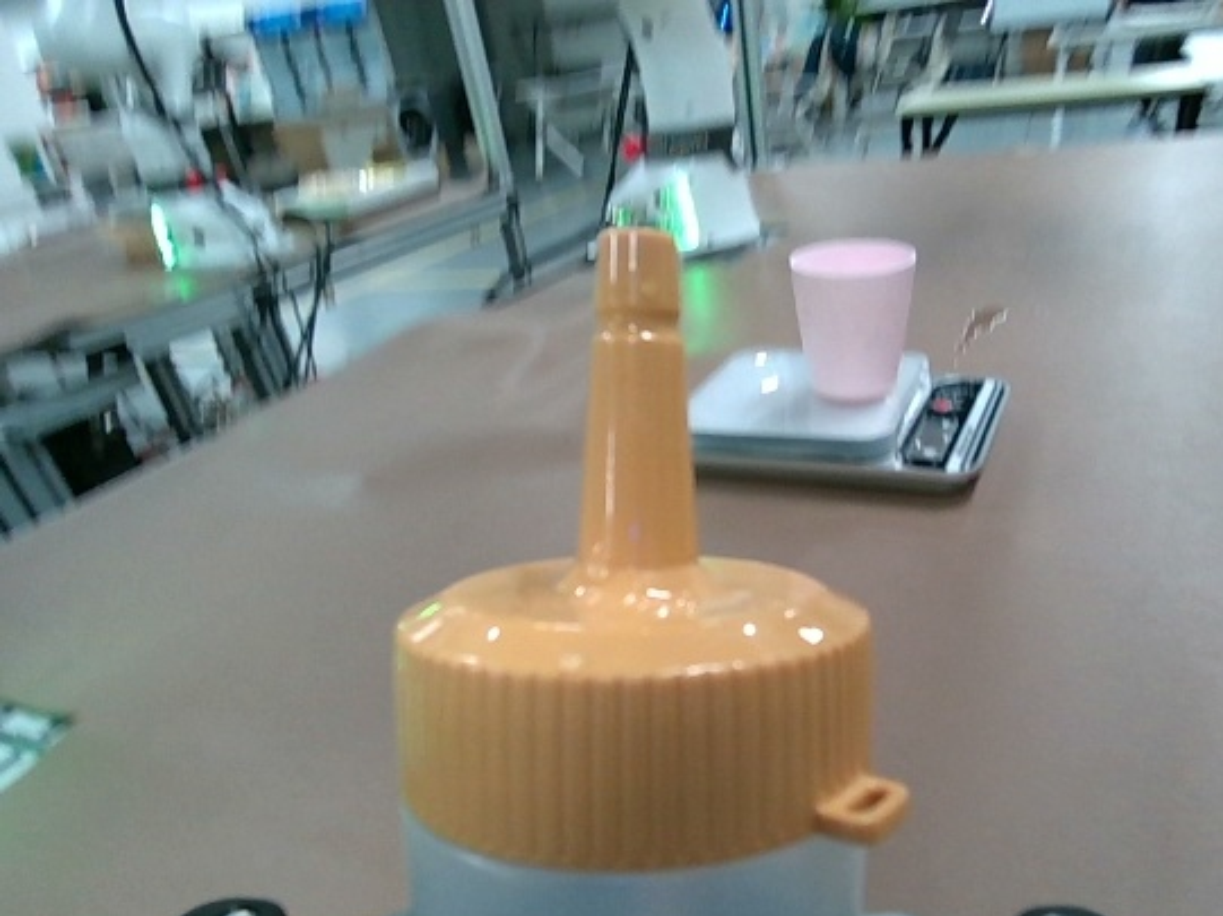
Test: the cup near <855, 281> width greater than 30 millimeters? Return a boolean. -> True
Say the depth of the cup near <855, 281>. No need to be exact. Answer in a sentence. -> The estimated depth of the cup near <855, 281> from the camera is 50 centimeters.
